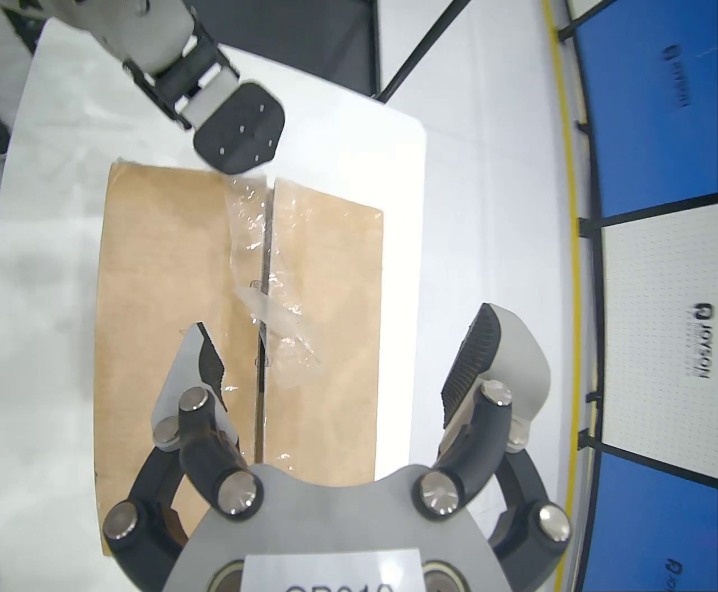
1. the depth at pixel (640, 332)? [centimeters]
147.1 centimeters
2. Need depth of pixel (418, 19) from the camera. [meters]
1.204 meters
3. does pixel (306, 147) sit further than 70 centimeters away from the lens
No
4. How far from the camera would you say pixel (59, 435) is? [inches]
12.1 inches
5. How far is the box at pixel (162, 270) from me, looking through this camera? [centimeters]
20.7 centimeters
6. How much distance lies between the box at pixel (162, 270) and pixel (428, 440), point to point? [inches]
51.8 inches
